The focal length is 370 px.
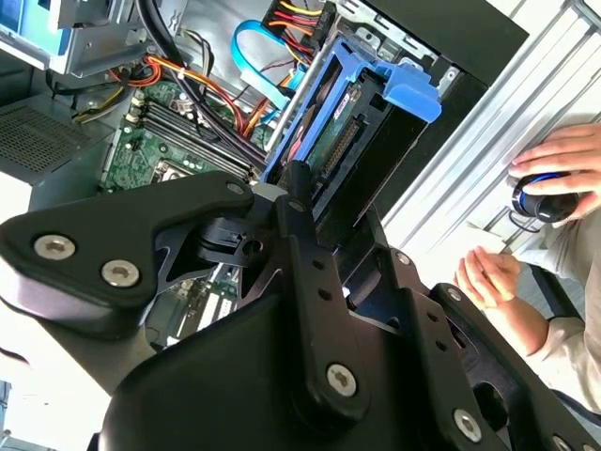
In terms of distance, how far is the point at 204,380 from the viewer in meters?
0.061

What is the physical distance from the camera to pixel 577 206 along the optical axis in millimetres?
413

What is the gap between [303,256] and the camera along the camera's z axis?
9.2 centimetres

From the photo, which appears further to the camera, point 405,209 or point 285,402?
point 405,209

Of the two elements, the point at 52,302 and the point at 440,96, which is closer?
the point at 52,302

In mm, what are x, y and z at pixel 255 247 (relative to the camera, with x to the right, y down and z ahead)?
(-13, 7, 113)

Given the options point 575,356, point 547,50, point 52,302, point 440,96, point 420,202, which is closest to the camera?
point 52,302

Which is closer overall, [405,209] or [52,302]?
[52,302]

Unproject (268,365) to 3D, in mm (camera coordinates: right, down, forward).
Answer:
(-6, 26, 69)

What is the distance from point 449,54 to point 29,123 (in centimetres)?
38.4

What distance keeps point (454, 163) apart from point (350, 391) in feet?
1.418

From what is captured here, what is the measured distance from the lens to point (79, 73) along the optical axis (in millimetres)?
265

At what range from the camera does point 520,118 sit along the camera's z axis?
41.5 cm

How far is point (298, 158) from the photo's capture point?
0.537 ft

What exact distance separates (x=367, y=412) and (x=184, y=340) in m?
0.035

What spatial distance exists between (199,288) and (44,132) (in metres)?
0.264

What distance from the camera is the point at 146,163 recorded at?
443mm

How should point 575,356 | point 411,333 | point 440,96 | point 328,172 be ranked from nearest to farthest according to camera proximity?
point 411,333
point 328,172
point 440,96
point 575,356

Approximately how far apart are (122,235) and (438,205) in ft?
1.489

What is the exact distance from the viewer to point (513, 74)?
1.286ft

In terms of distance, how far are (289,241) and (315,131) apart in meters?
0.074

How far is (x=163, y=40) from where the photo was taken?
0.970ft

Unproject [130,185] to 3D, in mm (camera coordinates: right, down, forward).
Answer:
(-210, -47, 461)
